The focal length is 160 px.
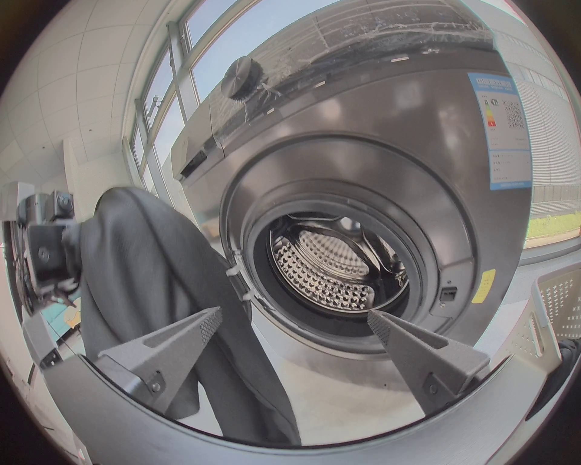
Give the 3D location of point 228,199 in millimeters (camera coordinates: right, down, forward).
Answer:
(-111, -58, 266)

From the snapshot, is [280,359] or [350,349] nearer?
[350,349]

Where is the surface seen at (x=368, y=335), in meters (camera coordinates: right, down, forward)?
(0.151, 0.202, 0.255)

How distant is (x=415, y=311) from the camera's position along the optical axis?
0.566ft

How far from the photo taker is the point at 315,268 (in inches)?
24.15

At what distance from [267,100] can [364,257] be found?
50.6cm

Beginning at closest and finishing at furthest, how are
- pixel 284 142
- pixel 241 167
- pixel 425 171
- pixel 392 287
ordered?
pixel 425 171, pixel 284 142, pixel 241 167, pixel 392 287

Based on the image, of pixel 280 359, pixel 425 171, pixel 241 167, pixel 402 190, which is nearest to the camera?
pixel 425 171

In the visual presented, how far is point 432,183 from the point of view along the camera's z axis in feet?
0.37

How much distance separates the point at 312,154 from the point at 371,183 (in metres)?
0.07

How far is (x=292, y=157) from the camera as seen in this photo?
0.579 feet

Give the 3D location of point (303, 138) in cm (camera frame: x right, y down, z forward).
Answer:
(1.4, -10.0, 15.3)

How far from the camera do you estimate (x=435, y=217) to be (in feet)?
0.41

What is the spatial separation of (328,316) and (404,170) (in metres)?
0.36

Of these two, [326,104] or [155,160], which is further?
[155,160]

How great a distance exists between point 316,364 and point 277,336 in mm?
161

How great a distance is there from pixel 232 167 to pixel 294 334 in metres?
0.40

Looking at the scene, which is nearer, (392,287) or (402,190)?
(402,190)

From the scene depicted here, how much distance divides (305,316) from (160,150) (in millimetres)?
2786

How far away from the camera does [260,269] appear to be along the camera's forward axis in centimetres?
34.0

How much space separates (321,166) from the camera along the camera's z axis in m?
0.17

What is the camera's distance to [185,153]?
25.6cm

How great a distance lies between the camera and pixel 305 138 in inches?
5.99
